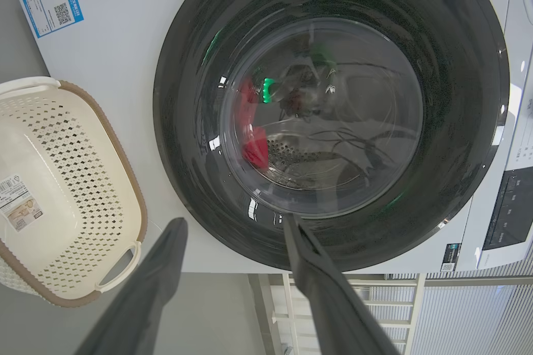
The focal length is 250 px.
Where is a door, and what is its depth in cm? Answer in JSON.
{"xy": [453, 154], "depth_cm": 30.5}
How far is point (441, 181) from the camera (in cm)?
32.3
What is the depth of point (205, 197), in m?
0.408
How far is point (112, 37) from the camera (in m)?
0.356
